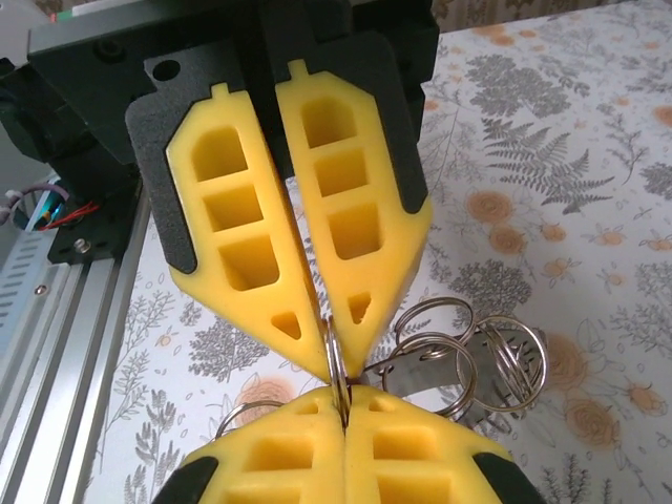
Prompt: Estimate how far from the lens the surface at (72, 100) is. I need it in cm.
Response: roughly 9.9 cm

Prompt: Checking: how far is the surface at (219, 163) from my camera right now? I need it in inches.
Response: roughly 3.6 in

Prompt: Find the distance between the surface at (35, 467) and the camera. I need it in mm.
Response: roughly 265 mm

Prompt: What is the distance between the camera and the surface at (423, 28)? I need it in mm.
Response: roughly 116 mm

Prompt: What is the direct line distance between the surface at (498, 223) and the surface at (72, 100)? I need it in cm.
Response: roughly 32.6 cm

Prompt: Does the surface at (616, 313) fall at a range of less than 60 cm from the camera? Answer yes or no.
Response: yes

